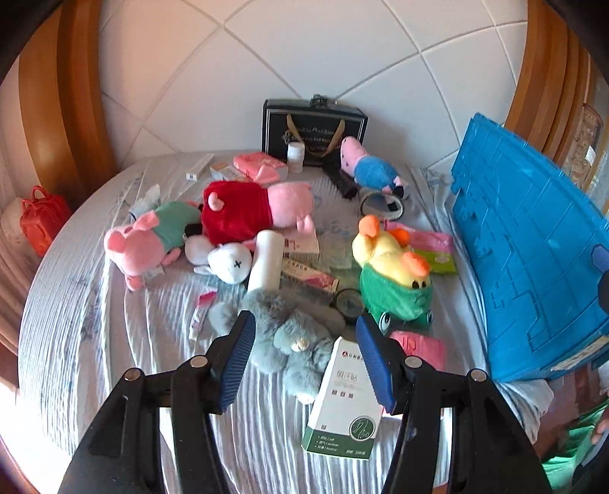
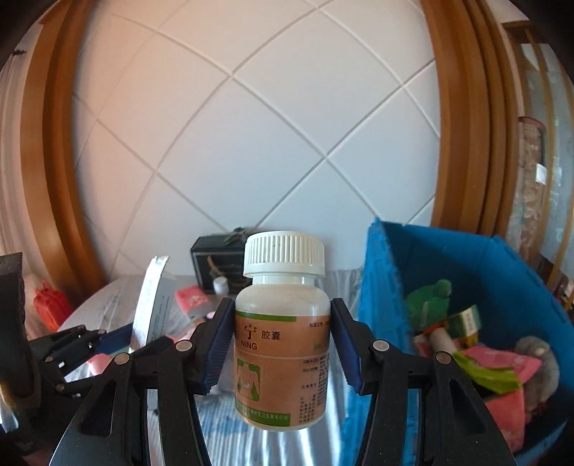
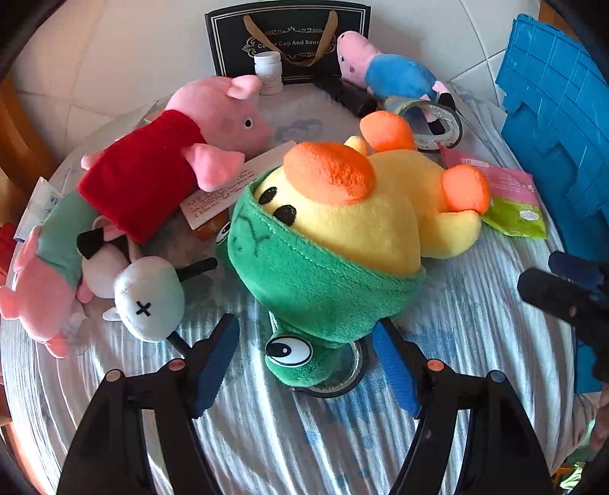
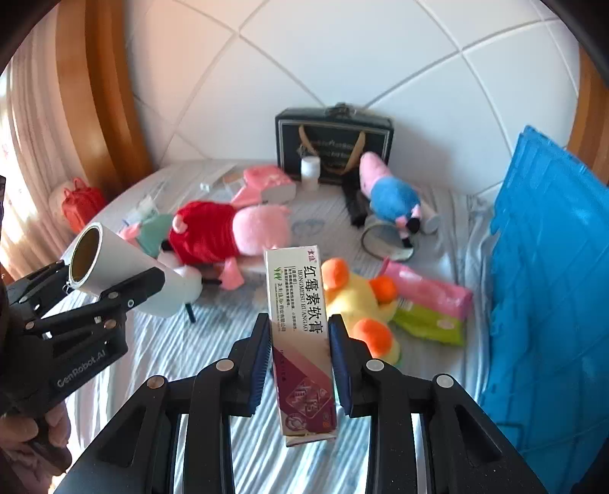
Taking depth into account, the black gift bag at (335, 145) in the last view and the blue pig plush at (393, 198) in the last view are 20 centimetres apart.
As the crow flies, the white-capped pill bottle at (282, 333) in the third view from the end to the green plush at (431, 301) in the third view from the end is 43 centimetres.
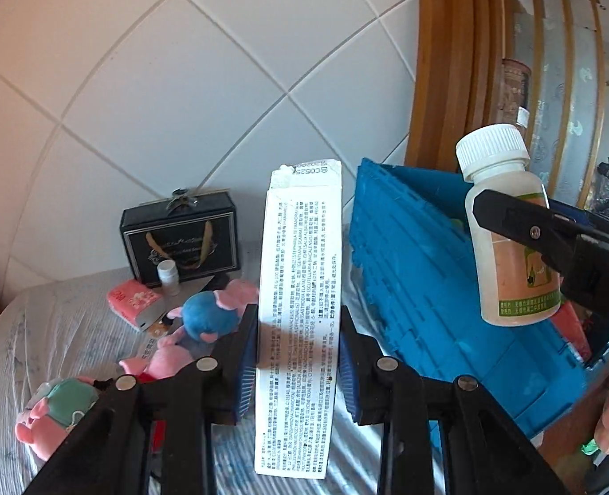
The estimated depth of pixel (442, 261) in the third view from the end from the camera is 19 centimetres.
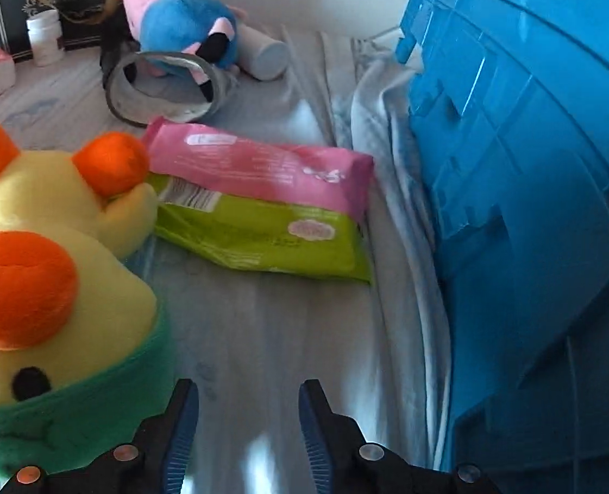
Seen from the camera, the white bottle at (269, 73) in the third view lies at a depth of 30 centimetres.
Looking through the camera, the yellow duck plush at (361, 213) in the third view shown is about 10 centimetres away.
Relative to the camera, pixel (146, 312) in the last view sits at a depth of 11 centimetres.
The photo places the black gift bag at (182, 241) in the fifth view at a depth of 58 centimetres.
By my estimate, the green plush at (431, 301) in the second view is 37 centimetres from the camera.
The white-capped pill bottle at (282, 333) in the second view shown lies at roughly 8 centimetres from the camera.
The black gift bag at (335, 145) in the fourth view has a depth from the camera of 50 centimetres.
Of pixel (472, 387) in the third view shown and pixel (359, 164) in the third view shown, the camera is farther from pixel (359, 164) in the third view shown.
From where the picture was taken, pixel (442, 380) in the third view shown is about 6 centimetres away.
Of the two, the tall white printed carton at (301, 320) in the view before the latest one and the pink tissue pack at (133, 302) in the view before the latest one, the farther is the pink tissue pack.
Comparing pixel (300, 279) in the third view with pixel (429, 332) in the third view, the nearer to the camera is pixel (300, 279) in the third view.
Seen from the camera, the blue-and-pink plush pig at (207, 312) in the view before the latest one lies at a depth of 45 centimetres.
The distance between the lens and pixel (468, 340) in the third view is 15 centimetres.
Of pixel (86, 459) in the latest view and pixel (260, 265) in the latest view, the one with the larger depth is pixel (260, 265) in the latest view.
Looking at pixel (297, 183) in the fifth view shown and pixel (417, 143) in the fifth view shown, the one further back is pixel (417, 143) in the fifth view shown.
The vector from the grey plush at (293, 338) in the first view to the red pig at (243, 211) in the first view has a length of 20 centimetres.
